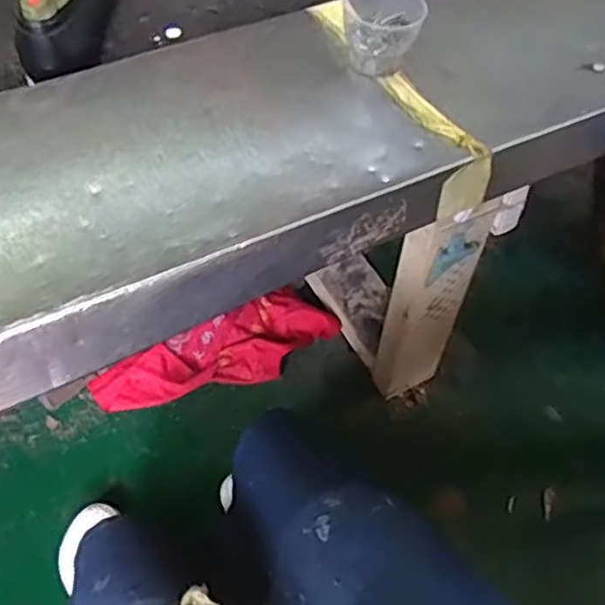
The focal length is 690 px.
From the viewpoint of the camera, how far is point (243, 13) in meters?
0.673

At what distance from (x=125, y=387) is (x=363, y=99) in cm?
75.7

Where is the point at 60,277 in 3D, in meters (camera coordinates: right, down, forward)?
(-0.153, -0.016, 0.428)

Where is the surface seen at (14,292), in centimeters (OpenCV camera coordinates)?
(-17.8, -0.6, 42.1)

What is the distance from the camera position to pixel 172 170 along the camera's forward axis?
1.593 ft

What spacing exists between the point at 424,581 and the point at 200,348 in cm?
74.8

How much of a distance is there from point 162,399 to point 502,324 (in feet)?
2.014

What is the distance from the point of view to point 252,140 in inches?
19.76

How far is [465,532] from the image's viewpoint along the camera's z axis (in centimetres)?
101.2

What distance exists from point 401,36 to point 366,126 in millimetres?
79

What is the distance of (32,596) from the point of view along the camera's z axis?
949 millimetres

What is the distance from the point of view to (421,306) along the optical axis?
923 mm

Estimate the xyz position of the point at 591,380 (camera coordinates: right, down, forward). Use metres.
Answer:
(0.499, 0.135, 1.194)

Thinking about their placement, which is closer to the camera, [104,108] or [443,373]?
[104,108]

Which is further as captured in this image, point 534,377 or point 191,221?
point 534,377

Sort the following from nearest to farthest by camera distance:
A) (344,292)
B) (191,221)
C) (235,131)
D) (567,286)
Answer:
1. (191,221)
2. (235,131)
3. (344,292)
4. (567,286)

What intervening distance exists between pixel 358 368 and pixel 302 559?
0.646m

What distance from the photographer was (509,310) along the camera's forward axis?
4.047 ft

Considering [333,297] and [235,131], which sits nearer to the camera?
[235,131]

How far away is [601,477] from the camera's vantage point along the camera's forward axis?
1170mm

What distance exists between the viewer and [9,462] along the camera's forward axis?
1.081m

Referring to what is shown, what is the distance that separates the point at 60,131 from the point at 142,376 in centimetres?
70.5

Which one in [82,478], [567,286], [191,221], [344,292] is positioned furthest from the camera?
[567,286]
